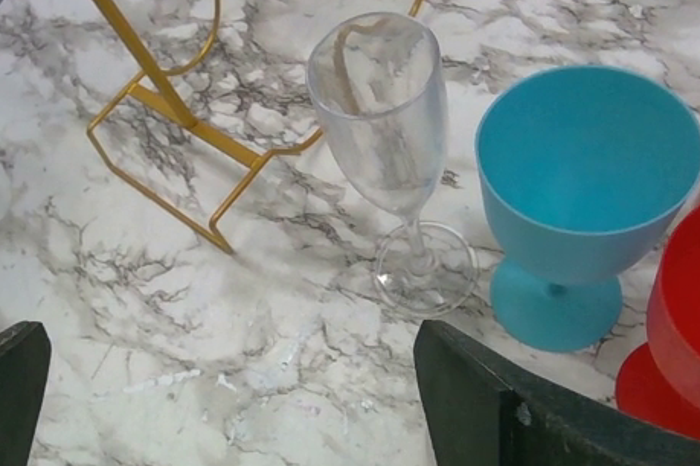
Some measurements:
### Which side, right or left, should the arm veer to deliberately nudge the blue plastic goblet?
right

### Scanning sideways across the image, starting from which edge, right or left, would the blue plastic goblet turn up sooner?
right

